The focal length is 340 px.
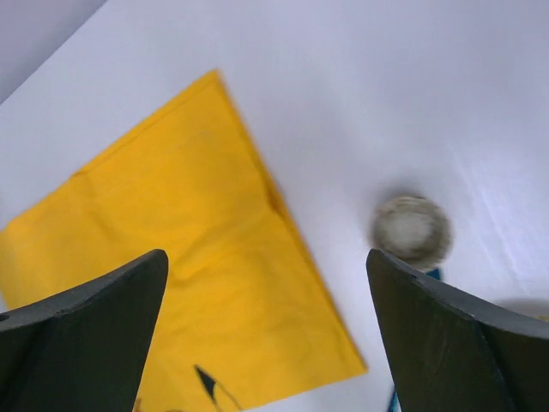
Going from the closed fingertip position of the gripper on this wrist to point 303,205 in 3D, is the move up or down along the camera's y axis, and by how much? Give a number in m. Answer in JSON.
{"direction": "up", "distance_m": 0.024}

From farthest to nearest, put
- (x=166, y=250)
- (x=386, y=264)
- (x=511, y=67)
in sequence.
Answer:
(x=166, y=250) > (x=511, y=67) > (x=386, y=264)

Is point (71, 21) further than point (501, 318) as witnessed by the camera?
Yes

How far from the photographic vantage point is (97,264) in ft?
1.567

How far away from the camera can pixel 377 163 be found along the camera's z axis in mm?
334

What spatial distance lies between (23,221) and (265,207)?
0.413 m

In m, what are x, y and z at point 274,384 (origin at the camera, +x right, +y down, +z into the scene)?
(0.000, 0.214, 0.407)

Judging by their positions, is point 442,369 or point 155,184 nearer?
point 442,369

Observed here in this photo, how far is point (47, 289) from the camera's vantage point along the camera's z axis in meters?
0.522

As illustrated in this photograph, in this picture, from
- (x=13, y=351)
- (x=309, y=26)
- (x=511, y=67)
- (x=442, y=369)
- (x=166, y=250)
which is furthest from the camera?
(x=166, y=250)

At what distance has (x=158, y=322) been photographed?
1.487 ft

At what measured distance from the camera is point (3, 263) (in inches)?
21.78

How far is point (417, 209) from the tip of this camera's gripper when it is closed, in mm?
228

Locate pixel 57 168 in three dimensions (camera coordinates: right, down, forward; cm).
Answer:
(-31.8, -5.9, 48.6)

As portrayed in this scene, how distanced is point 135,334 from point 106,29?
0.447 metres

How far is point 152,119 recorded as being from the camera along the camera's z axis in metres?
0.417

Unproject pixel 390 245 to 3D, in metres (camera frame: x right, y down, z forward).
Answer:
(0.118, 0.037, 0.339)

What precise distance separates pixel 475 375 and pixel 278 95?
329mm

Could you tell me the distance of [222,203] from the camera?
39.6 centimetres

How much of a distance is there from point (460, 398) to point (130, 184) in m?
0.438

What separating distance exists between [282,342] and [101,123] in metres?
0.367

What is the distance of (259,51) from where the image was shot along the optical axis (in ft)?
1.180

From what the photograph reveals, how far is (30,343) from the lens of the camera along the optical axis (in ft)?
0.211

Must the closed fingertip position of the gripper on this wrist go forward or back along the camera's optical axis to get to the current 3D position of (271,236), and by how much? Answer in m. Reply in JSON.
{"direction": "forward", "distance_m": 0.230}

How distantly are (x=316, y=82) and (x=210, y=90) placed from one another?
4.84 inches

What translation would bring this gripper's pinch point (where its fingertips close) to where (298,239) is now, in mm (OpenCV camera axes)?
(30, 14, 222)

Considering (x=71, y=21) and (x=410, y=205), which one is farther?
(x=71, y=21)
